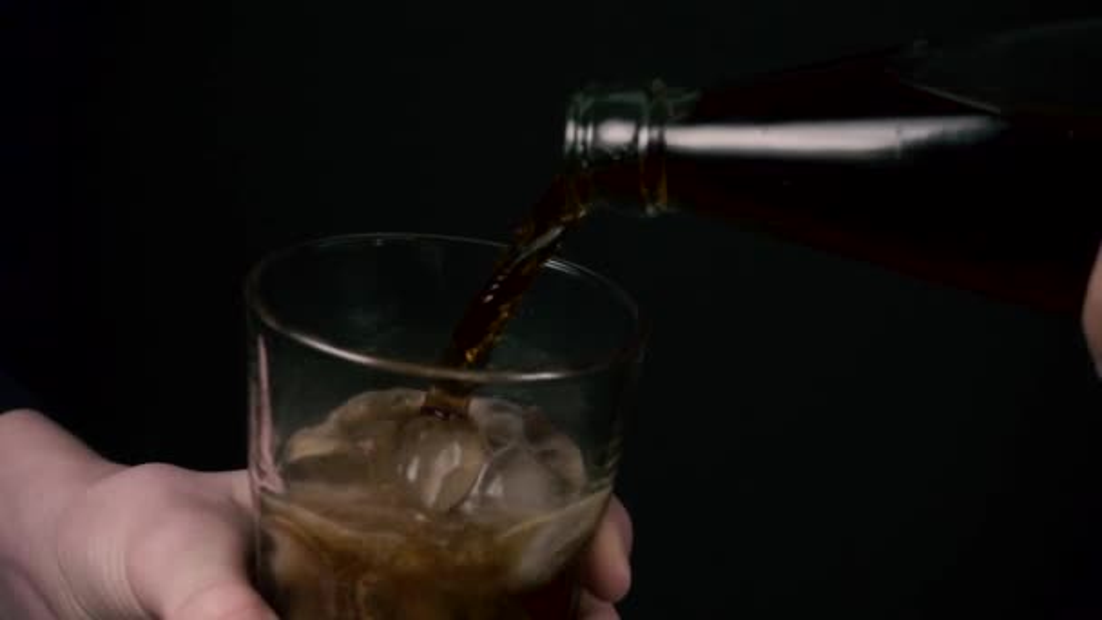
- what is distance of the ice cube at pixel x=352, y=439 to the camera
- Roughly 41.9cm.
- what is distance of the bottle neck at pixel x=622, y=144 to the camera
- Roughly 44.2cm.
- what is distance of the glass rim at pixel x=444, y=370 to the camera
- Roughly 38.4cm.
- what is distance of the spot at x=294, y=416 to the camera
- Roughly 41.3cm.
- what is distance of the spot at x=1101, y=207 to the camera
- Roughly 42.7cm.
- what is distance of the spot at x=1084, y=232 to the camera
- Roughly 42.8cm.
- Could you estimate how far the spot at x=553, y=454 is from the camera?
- Roughly 42.4cm.
